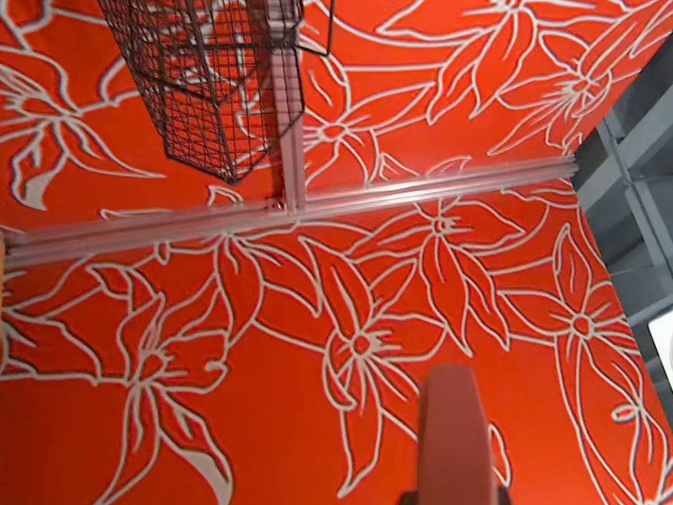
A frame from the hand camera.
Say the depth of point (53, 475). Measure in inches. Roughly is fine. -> 31 inches, roughly.
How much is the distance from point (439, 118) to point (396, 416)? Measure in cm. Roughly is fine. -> It comes to 43 centimeters.
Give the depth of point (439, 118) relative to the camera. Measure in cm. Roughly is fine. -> Maybe 76 centimeters.
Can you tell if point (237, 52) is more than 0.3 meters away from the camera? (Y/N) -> Y
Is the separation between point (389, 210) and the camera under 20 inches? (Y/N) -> N
